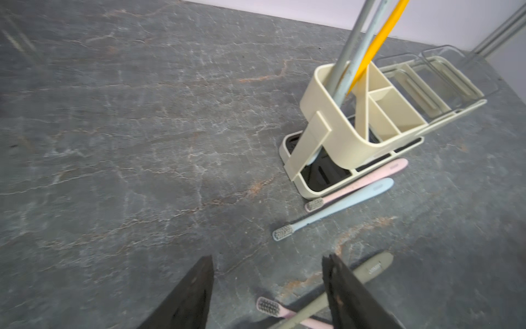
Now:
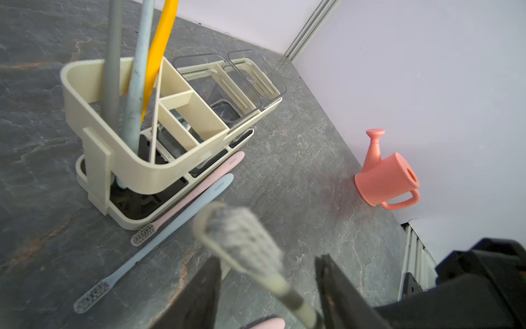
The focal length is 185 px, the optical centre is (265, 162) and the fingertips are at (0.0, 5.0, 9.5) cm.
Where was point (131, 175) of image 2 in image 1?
[341, 148]
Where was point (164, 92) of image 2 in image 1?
[371, 87]
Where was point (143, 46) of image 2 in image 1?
[362, 50]
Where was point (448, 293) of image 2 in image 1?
out of view
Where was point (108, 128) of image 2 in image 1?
[339, 110]
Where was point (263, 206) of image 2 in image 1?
[425, 226]
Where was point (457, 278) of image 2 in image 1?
out of view
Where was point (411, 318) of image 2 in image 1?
out of view
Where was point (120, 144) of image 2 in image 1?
[347, 122]
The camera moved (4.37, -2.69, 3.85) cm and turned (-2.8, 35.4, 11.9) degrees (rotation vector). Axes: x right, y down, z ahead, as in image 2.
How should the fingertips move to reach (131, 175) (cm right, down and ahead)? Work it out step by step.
In image 1: (341, 148)
Lens distortion: small
Without the rotation = (341, 148) rotated by (2.8, -35.4, -11.9) degrees = (218, 137)
Disparity in x = 218 - 131 = 87 px
Pixels from centre = 218 - 265 = -47 px
Depth = (focal length × move right - pixels from centre × move ahead) / disparity = (185 × 4.37 - (-47) × 3.85) / 87 = (808.45 - (-180.95)) / 87 = 989.4 / 87 = 11.4 cm
Right of the camera = (x - centre x) × depth / focal length = (131 - 265) × 11.4 / 185 = -8.3 cm
Down from the camera = (y - centre y) × depth / focal length = (175 - 162) × 11.4 / 185 = 0.8 cm
Offset = (right, down, depth) - fingertips = (-8.3, 0.8, 11.4) - (0.0, 5.0, 9.5) = (-8.3, -4.2, 1.9) cm
Would the fingertips close on that exact spot? no
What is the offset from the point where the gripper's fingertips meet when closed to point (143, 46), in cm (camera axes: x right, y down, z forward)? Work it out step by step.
In image 1: (362, 50)
Lens distortion: small
Without the rotation = (362, 50) rotated by (2.8, -35.4, -11.9) degrees = (217, 41)
Disparity in x = 217 - 143 = 74 px
Pixels from centre = 217 - 265 = -48 px
Depth = (focal length × move right - pixels from centre × move ahead) / disparity = (185 × 4.37 - (-48) × 3.85) / 74 = (808.45 - (-184.8)) / 74 = 993.25 / 74 = 13.4 cm
Right of the camera ≈ -8.9 cm
Down from the camera ≈ -7.9 cm
Offset = (right, down, depth) - fingertips = (-8.9, -7.9, 13.4) - (0.0, 5.0, 9.5) = (-8.9, -12.9, 3.9) cm
Would the fingertips close on that exact spot? no
